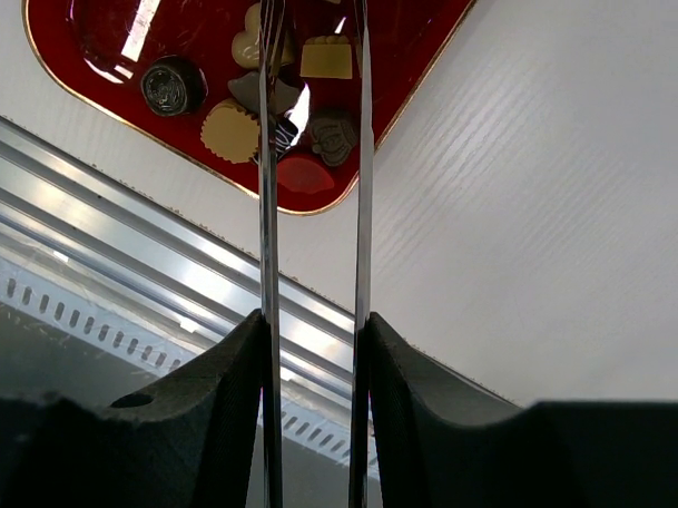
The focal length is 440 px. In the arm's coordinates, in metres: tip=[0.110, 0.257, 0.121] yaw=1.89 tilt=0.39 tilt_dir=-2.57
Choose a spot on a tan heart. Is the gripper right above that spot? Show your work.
Tan heart: at (246, 44)
Spot straight below the gripper: (338, 205)
Offset right in the image: about -0.041 m
Offset up in the image: about 0.082 m
Image right, in the arm's axes = (cos(yaw), sin(yaw)) = (cos(1.89), sin(1.89)) = (-0.314, 0.949)
Image up, in the arm's axes = (-sin(yaw), cos(yaw)) = (-0.949, -0.314)
Move = offset right * image right + offset up * image up = -0.041 * (-0.314, 0.949) + 0.082 * (-0.949, -0.314) = (-0.065, -0.065) m
Target = tip + move = (0.110, 0.257) + (-0.065, -0.065) = (0.045, 0.192) m
Length of the move = sqrt((-0.065)^2 + (-0.065)^2) = 0.092 m
Lined up (within 0.02 m)? 0.092 >= 0.02, so no
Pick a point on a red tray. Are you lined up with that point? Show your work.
Red tray: at (70, 32)
Spot straight below the gripper: (338, 205)
Offset right in the image: about -0.129 m
Offset up in the image: about 0.086 m
Image right, in the arm's axes = (cos(yaw), sin(yaw)) = (cos(1.89), sin(1.89)) = (-0.314, 0.949)
Image up, in the arm's axes = (-sin(yaw), cos(yaw)) = (-0.949, -0.314)
Move = offset right * image right + offset up * image up = -0.129 * (-0.314, 0.949) + 0.086 * (-0.949, -0.314) = (-0.041, -0.149) m
Target = tip + move = (0.110, 0.257) + (-0.041, -0.149) = (0.069, 0.108) m
Length of the move = sqrt((-0.041)^2 + (-0.149)^2) = 0.155 m
Lined up (within 0.02 m)? 0.155 >= 0.02, so no
